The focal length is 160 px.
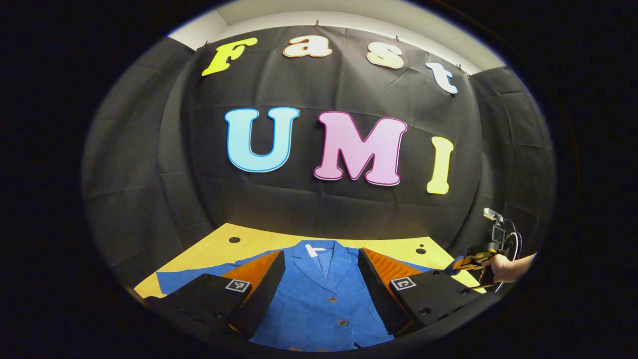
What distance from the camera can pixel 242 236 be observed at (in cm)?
67.7

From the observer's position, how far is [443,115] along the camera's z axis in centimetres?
50.7

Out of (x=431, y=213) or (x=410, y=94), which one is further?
(x=431, y=213)

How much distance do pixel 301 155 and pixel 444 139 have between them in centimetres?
67.3

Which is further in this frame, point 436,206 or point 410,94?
point 436,206

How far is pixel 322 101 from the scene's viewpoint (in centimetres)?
56.9

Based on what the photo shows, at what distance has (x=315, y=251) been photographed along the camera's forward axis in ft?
2.040

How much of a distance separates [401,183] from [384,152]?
0.183 m

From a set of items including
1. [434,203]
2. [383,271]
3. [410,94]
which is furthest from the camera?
[434,203]

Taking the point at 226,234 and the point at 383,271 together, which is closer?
the point at 383,271

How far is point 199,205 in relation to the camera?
74.4cm

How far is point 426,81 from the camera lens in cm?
45.6

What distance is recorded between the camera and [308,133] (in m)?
0.615

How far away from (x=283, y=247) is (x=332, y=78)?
2.809ft

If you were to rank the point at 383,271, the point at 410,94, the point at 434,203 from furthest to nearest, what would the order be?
the point at 434,203 > the point at 410,94 > the point at 383,271

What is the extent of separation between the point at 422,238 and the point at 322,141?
814 millimetres

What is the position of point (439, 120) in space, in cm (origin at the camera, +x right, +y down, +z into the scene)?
(56.5, -33.1, 52.0)

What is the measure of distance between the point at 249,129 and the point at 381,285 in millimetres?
722

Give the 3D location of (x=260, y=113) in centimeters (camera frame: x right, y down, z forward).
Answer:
(-25.0, -34.2, 59.9)

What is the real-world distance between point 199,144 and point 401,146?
0.989 meters

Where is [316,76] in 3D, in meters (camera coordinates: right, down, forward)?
(-0.007, -0.515, 0.535)

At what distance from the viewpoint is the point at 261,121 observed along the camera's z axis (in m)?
0.610

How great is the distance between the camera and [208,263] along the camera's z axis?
41.1 cm
